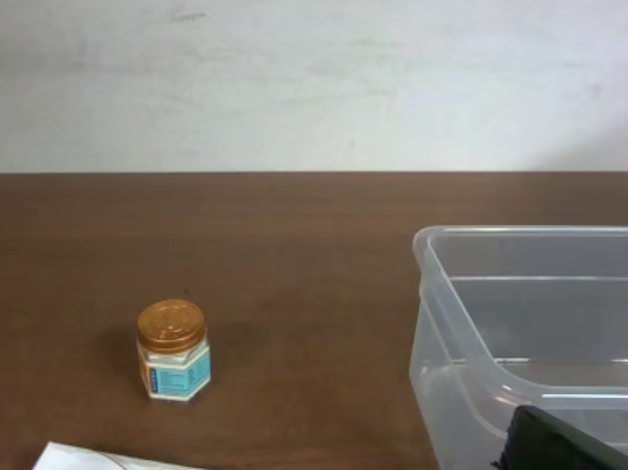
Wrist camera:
(1) how far and which way, in camera directions (left/right, up/down, forward/back), is the jar at (171, 322) from the container at (602, 324)? Use cm.
Solution: Left: 28.1 centimeters; up: 0.8 centimeters; back: 4.5 centimeters
(2) Robot gripper fingers open to 1.7 centimeters: is the jar too wide to fit between them?
Solution: Yes
